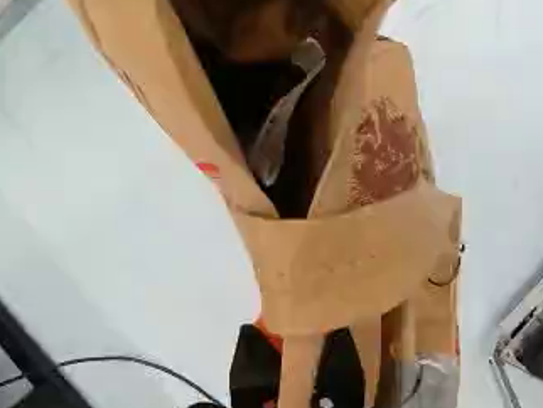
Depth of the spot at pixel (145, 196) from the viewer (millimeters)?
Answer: 974 millimeters.
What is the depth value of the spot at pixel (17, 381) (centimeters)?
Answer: 127.6 centimeters.
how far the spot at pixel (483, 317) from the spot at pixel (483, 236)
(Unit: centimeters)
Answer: 19.7 centimeters.
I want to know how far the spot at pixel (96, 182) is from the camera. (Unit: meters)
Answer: 0.997 meters.
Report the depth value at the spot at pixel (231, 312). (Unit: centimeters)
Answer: 100.0 centimeters.
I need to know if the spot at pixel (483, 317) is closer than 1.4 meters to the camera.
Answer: Yes.
